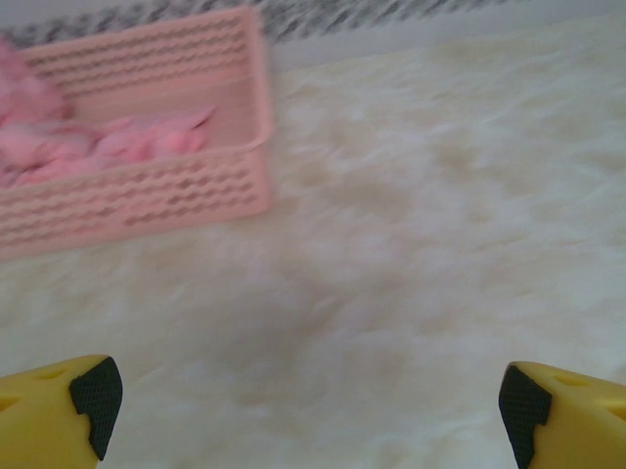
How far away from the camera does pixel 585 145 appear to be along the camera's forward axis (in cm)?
34.4

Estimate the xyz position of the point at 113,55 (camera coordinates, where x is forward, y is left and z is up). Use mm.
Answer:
(442, 224, 212)

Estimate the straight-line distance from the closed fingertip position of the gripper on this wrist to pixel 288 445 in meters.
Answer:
0.161

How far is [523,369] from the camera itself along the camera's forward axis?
3.38 inches

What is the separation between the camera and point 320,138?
39.8cm

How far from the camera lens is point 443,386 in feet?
0.774

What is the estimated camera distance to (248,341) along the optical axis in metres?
0.271

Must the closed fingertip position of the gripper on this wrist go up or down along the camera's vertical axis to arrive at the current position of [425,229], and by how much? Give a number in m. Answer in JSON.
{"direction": "up", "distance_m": 0.041}

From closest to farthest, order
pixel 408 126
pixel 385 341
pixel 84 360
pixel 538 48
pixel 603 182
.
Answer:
pixel 84 360, pixel 385 341, pixel 603 182, pixel 408 126, pixel 538 48

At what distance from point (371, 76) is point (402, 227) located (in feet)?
0.756

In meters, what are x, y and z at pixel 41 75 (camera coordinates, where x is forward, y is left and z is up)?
(0.443, 0.309, 0.189)

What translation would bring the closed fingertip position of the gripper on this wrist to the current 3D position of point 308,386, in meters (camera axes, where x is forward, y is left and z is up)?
(0.153, -0.001, -0.061)

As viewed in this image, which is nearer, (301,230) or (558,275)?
(558,275)

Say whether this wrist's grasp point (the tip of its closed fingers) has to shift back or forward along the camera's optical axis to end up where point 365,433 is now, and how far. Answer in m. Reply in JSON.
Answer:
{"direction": "forward", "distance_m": 0.132}

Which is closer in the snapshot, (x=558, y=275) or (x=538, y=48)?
(x=558, y=275)

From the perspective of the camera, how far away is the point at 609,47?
1.408ft

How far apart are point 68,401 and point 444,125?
0.388 m

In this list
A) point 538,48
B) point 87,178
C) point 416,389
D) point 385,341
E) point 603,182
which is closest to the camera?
point 416,389

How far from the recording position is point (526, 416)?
85 millimetres

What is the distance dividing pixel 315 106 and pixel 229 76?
0.121 m

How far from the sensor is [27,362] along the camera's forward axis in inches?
11.12

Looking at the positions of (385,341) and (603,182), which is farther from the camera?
(603,182)

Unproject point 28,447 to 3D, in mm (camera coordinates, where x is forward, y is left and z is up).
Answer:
(67, 49, -37)

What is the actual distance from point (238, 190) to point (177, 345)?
127 mm

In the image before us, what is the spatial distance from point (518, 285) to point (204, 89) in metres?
0.399

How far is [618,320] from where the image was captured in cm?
24.6

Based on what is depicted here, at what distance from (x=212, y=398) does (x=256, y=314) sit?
6.4cm
